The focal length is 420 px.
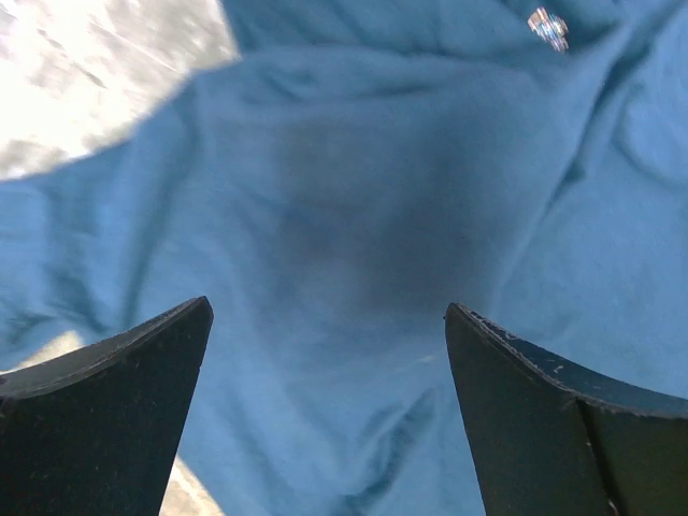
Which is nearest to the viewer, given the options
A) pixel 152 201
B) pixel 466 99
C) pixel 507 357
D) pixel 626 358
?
pixel 507 357

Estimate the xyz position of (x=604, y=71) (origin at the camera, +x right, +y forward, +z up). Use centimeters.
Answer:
(12.9, 20.5, 9.3)

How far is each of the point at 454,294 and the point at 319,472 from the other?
0.138 m

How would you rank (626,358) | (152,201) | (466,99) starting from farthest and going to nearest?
1. (626,358)
2. (152,201)
3. (466,99)

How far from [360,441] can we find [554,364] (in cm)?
19.3

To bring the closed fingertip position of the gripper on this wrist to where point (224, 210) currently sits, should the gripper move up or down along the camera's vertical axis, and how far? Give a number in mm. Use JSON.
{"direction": "up", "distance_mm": 46}

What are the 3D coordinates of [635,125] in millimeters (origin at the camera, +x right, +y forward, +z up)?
(166, 235, 77)

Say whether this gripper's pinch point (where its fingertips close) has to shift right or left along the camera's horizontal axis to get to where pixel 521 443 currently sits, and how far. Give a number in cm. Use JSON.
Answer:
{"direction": "right", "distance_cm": 4.3}

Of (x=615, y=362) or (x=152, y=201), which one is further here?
(x=615, y=362)

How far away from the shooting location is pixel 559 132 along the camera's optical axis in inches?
7.76

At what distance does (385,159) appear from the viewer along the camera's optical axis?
22.9 cm

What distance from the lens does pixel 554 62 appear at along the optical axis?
19.8 centimetres

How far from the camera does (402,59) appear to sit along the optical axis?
217 millimetres

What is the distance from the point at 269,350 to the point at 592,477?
20.2cm

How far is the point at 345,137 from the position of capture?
0.229m

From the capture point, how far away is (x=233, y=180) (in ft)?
0.763

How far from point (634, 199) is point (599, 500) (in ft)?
0.766

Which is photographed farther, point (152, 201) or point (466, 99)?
point (152, 201)

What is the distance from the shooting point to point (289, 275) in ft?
0.791

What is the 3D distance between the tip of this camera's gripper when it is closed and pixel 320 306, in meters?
0.093

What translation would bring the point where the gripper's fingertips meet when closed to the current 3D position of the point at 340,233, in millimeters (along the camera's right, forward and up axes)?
(5, 83, 33)

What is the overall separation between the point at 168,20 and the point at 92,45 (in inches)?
1.68

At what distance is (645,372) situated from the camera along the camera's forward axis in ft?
0.854

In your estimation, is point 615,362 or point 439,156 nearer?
point 439,156

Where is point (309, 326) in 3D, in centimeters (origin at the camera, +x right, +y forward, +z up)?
(-1.9, 24.4, -3.8)

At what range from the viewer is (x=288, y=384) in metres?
0.250

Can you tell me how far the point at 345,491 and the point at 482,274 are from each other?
0.158 metres
